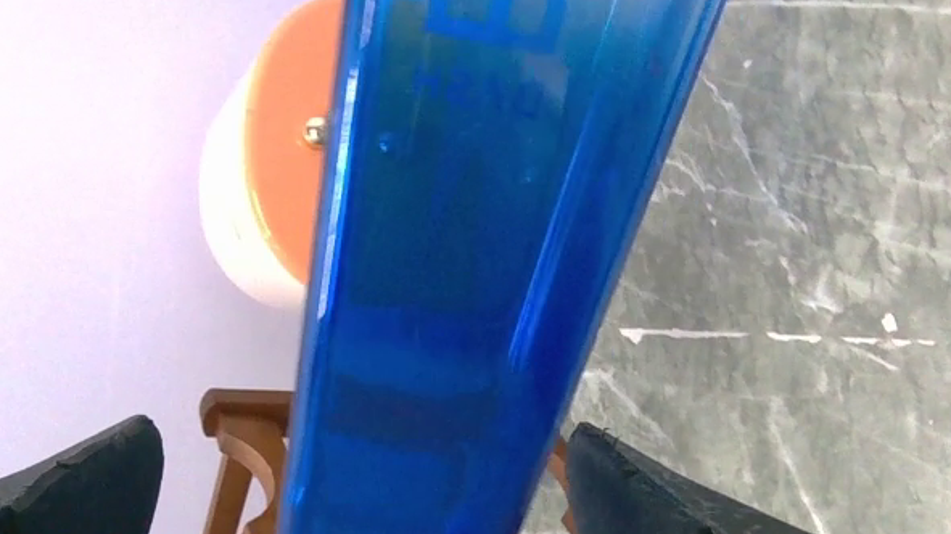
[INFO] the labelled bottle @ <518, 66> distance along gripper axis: 2.8 cm
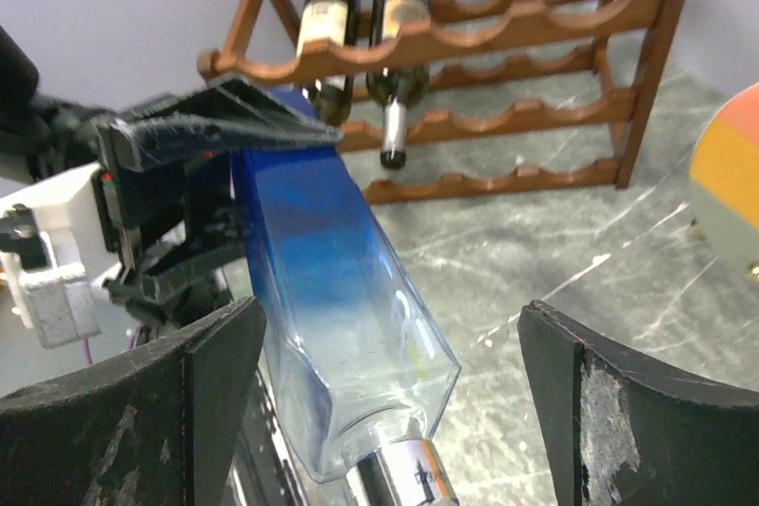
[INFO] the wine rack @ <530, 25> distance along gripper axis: 31.5 cm
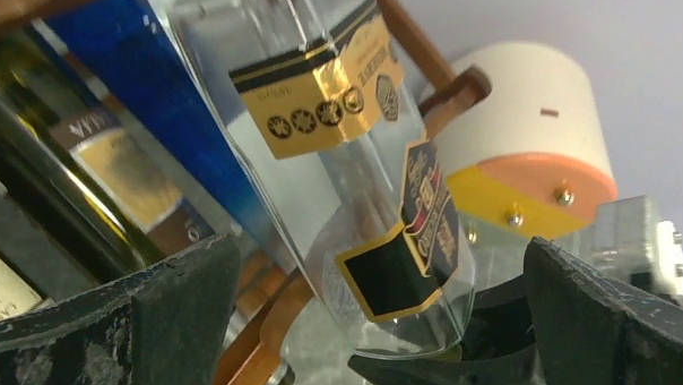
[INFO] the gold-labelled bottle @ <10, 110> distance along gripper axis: 11.0 cm
